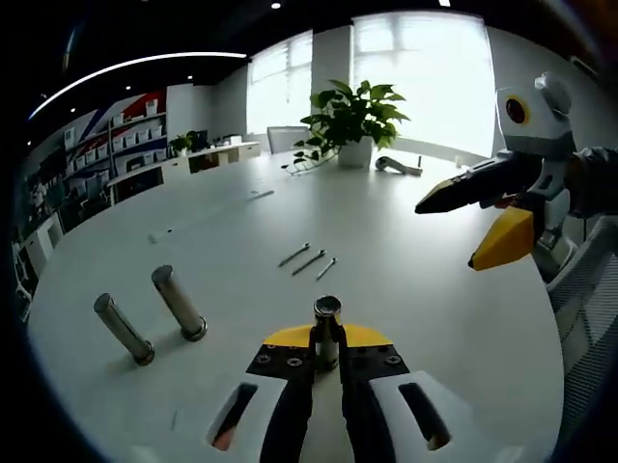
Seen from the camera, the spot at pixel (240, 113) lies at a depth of 3.7 meters.
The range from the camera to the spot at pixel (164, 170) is 1.9 meters.
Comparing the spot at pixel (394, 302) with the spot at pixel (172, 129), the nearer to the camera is the spot at pixel (394, 302).
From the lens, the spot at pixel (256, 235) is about 0.3 meters away.
